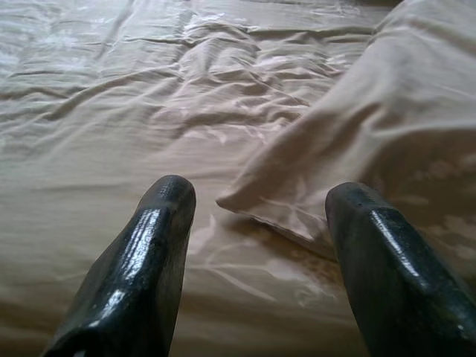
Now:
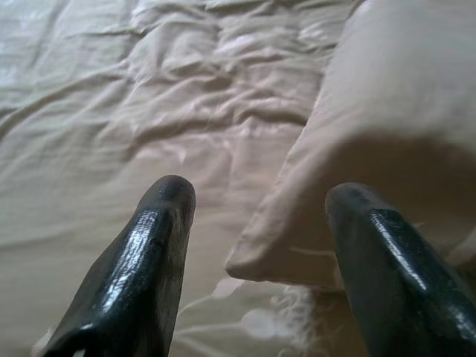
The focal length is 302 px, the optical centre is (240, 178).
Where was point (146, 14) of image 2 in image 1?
[197, 30]
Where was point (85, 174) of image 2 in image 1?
[142, 143]
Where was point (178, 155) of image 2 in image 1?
[220, 138]
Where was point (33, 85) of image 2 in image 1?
[99, 72]
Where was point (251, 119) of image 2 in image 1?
[282, 119]
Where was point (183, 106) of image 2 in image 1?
[226, 102]
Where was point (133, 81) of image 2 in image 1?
[183, 79]
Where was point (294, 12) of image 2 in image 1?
[323, 43]
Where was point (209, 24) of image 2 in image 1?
[249, 44]
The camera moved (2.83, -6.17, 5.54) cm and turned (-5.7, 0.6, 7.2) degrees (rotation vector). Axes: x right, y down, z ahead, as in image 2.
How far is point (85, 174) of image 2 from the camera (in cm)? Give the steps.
In image 1: (142, 143)
Lens distortion: small
Corrected for the turn = (142, 143) rotated by (5.7, -0.6, -7.2) degrees = (131, 125)
Shift in y = 125 − 174 = -49 px
Pixels from centre = 125 − 178 = -53 px
Depth = (focal length × move down − pixels from centre × move ahead) / shift = (302 × (-6.17) − (-53) × 5.54) / (-49) = (-1863.34 − (-293.62)) / (-49) = -1569.72 / (-49) = 32.0 cm
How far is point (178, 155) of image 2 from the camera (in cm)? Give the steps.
In image 1: (220, 138)
Lens distortion: small
Corrected for the turn = (220, 138) rotated by (5.7, -0.6, -7.2) degrees = (210, 110)
Shift in y = 110 − 155 = -45 px
Pixels from centre = 110 − 178 = -68 px
Depth = (focal length × move down − pixels from centre × move ahead) / shift = (302 × (-6.17) − (-68) × 5.54) / (-45) = (-1863.34 − (-376.72)) / (-45) = -1486.62 / (-45) = 33.0 cm
